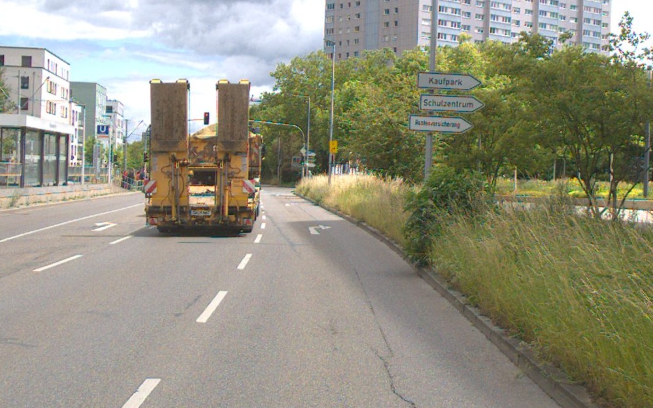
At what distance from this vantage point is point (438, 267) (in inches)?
543

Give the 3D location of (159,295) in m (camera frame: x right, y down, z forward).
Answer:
(-2.14, 1.11, 13.50)

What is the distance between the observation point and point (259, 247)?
21397 millimetres

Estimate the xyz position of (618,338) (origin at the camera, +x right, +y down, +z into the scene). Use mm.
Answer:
(1777, 783, 6446)

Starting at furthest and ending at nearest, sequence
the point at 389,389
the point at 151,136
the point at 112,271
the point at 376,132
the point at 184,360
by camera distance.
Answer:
the point at 376,132 → the point at 151,136 → the point at 112,271 → the point at 184,360 → the point at 389,389

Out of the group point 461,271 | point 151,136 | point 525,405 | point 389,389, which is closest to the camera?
point 525,405

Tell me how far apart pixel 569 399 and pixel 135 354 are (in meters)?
3.76

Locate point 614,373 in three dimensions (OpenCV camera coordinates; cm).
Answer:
(180, 101, 661)

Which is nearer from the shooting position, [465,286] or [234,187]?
[465,286]

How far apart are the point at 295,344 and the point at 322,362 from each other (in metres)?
0.97

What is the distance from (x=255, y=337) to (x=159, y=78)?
14976 mm

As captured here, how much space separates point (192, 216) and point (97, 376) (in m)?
16.2

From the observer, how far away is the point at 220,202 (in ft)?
79.3

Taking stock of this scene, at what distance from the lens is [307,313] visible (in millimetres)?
11955

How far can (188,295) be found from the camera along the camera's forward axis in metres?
13.5

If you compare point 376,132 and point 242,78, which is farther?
point 376,132

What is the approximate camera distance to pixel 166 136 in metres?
23.9

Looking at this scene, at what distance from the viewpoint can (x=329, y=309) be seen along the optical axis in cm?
1233

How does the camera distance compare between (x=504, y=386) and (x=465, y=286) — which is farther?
(x=465, y=286)

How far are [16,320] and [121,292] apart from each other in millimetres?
2804

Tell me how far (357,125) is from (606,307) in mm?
50417

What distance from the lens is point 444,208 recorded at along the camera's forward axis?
52.8 feet

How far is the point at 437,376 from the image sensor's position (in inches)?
326
